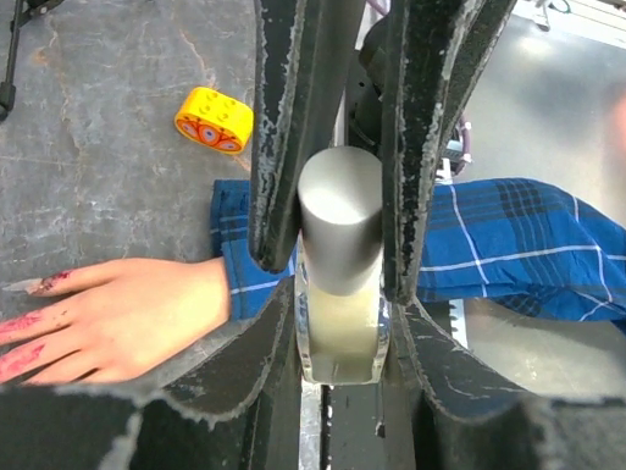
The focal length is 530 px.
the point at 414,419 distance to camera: 6.7 cm
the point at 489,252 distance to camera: 45.3 cm
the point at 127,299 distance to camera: 37.4 cm
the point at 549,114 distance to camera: 63.4 cm
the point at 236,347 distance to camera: 9.5 cm
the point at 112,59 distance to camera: 49.7 cm
